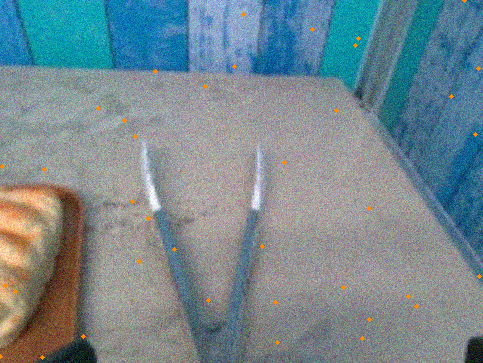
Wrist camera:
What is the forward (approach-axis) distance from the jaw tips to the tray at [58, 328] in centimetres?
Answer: Approx. 10.9 centimeters.
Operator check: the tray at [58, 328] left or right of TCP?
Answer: Left.
